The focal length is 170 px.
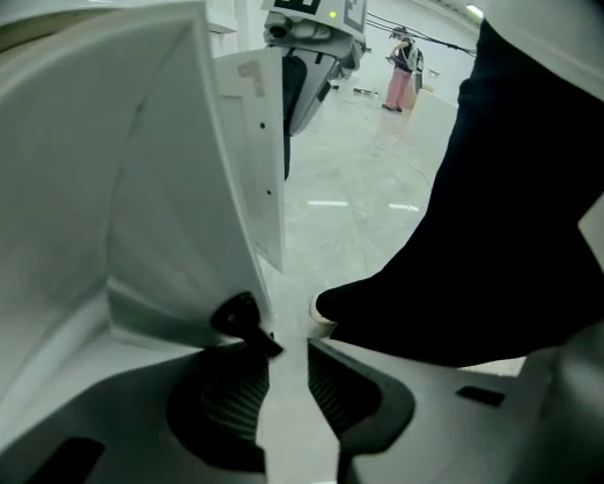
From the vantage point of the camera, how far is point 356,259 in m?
0.756

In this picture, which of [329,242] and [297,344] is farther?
[329,242]

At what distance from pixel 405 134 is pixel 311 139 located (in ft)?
4.403

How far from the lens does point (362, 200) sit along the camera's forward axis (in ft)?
3.255

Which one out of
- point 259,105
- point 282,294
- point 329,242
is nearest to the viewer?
point 259,105

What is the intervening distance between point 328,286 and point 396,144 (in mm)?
1766

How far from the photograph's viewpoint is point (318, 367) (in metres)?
0.089

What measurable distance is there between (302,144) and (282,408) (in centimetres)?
166.2

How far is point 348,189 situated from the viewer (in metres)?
1.044

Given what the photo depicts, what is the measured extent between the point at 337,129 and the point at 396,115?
5.844ft

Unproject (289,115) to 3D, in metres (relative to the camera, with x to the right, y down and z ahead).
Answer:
(-0.013, -0.146, 0.178)

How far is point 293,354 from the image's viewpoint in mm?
520

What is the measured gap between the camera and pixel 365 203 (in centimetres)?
97.9

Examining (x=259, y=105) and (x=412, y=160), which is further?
(x=412, y=160)

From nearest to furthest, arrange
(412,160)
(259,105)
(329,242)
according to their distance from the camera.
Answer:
(259,105) < (329,242) < (412,160)

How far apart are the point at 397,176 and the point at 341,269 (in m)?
0.952

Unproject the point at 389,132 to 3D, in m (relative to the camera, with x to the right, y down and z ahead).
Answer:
(1.043, -1.317, 1.810)

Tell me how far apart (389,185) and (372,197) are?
0.229 metres

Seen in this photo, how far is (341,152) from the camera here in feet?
4.382

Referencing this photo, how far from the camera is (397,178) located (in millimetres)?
1182

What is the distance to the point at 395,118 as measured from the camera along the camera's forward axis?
90.09 inches

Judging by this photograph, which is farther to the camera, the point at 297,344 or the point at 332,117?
the point at 332,117

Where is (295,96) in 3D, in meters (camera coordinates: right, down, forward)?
(-0.006, -0.162, 0.165)
